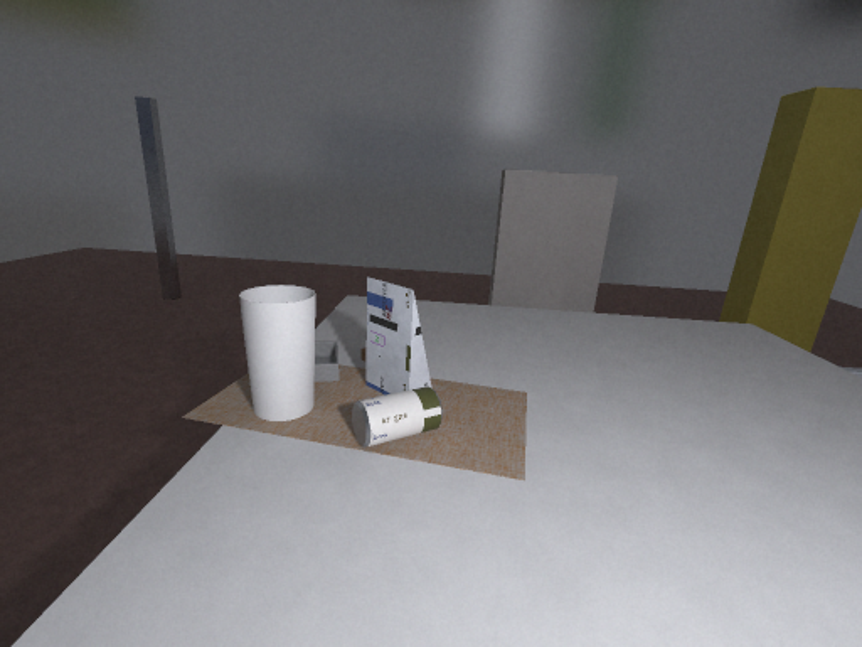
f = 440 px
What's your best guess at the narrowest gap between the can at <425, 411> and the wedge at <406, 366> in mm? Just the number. 35
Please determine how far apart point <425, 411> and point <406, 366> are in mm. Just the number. 110
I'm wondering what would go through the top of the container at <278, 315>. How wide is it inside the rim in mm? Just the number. 106
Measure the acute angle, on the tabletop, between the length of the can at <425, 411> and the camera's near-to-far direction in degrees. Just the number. 59
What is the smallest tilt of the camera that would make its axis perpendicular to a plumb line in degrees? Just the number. 18
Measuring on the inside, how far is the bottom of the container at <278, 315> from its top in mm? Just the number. 183
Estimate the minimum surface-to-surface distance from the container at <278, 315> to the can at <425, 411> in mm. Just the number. 94
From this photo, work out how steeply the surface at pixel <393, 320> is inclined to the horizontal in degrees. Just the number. 90
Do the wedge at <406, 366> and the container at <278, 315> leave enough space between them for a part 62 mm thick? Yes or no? Yes.
